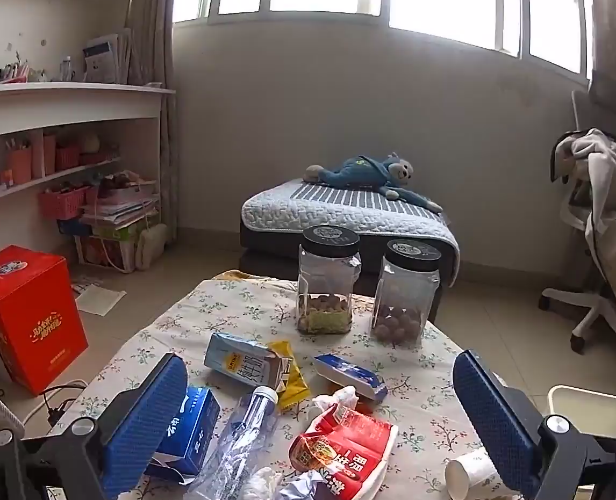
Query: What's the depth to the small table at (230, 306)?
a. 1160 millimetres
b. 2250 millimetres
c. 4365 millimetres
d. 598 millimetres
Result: d. 598 millimetres
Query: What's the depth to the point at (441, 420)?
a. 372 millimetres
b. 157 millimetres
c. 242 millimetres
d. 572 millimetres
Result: a. 372 millimetres
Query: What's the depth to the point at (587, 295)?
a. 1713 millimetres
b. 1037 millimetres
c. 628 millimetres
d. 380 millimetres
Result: b. 1037 millimetres
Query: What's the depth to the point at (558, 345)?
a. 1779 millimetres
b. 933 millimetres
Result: b. 933 millimetres
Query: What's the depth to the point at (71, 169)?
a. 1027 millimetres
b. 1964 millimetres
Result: a. 1027 millimetres
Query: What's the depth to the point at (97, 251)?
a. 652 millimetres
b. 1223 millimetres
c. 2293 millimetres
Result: b. 1223 millimetres
